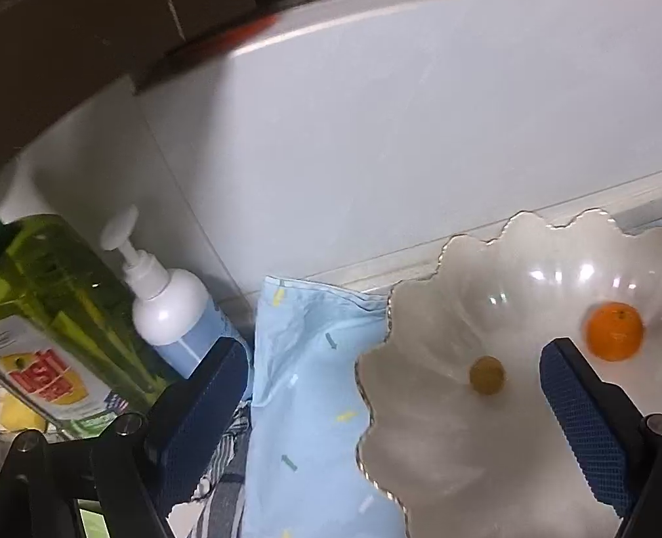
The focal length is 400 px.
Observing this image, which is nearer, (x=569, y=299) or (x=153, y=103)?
(x=153, y=103)

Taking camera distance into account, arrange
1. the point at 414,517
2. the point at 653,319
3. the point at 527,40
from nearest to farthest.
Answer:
1. the point at 414,517
2. the point at 527,40
3. the point at 653,319

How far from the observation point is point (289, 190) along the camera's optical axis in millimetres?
276

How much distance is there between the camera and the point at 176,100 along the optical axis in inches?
8.74

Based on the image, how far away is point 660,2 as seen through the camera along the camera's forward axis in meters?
0.177

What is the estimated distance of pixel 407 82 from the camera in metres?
0.229

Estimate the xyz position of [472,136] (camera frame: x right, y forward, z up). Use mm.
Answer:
(97, 258, 92)

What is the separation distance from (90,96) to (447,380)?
0.279 metres

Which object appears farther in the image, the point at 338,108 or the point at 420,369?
the point at 420,369

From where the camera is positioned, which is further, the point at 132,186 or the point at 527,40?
the point at 132,186

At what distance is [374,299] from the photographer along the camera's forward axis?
1.068ft

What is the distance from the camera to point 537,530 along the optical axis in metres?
0.181

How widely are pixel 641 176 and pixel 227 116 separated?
1.193 ft

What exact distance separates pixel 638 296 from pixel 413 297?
184 millimetres

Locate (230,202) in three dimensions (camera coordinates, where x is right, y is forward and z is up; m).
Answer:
(-0.072, 0.278, 0.045)

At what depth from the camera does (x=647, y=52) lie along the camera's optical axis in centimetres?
20.7

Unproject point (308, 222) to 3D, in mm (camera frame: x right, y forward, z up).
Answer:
(-17, 296, 34)

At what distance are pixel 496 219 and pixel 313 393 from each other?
208 mm

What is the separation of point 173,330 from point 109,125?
14.0 cm

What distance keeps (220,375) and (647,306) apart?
309 mm

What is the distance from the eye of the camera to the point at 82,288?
0.224 m

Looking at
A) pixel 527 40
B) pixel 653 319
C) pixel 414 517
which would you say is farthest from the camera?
pixel 653 319

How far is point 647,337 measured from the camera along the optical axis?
0.237m
